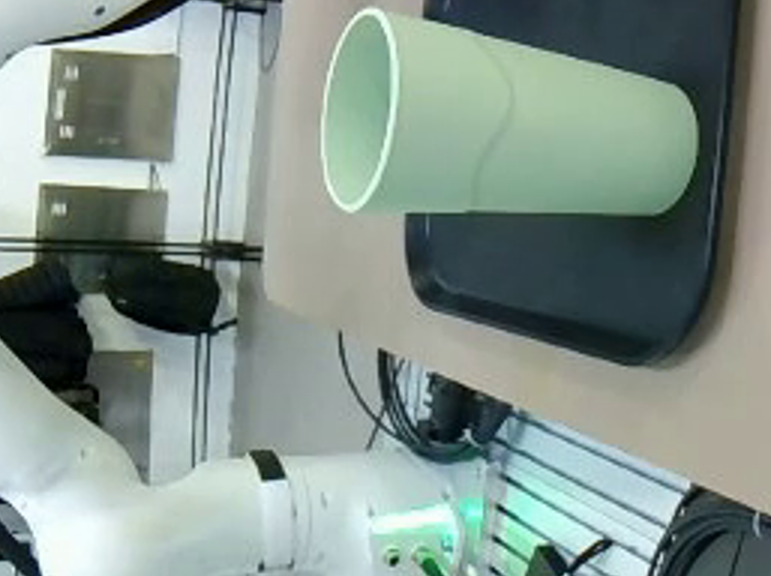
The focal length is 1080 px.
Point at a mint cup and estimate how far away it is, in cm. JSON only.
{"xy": [442, 118], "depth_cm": 42.0}
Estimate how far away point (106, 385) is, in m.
4.082
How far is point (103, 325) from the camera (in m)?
4.032
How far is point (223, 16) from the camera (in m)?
3.945
